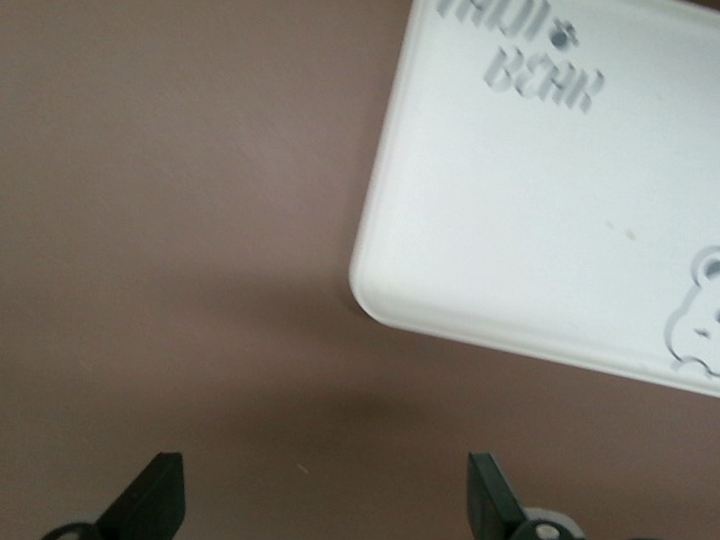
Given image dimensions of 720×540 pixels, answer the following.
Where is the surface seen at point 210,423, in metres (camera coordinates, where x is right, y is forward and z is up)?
(-0.112, 0.357, -0.115)

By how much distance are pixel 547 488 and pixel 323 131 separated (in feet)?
1.07

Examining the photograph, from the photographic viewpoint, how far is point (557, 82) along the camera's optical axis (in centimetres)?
35.3

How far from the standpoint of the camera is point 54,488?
353 millimetres

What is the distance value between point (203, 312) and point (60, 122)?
16.3cm

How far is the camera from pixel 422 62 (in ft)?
1.12

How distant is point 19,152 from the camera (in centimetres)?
32.9

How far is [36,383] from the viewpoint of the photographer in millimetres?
345

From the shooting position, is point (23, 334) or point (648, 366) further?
point (648, 366)

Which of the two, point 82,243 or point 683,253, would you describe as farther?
point 683,253

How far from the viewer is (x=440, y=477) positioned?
374mm

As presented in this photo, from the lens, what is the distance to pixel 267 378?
357 mm

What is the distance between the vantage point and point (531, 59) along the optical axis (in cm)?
35.0

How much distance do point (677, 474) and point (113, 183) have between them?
49.0cm

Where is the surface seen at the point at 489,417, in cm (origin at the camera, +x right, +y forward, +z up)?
(10.1, 37.2, -11.5)

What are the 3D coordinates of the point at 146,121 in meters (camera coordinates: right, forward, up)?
(-0.148, 0.333, 0.103)

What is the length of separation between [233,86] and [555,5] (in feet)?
0.78

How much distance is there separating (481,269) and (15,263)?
33.5 centimetres

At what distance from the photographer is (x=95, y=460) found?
0.35 meters

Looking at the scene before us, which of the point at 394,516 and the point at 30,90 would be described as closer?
the point at 30,90

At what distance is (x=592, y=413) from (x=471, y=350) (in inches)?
4.43
